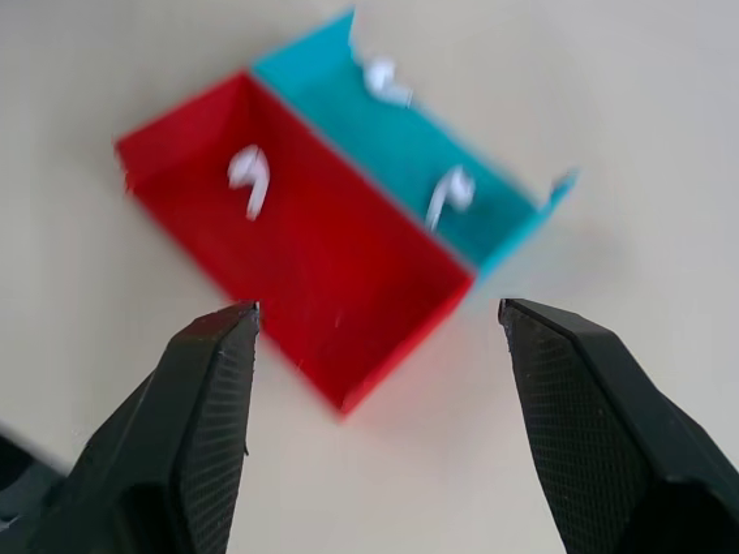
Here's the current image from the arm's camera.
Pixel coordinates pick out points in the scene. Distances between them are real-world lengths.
Going straight from point <237, 146> to point <141, 132> covers 5.0 cm.
The distance between the lens and point <120, 449> is 6.0 cm.
The range from the camera to point <237, 146> is 26.0 cm.
The segment joining point <120, 449> and point <567, 373> has a length of 6.1 cm.
Point <124, 168> has a depth from the camera of 23.0 cm.
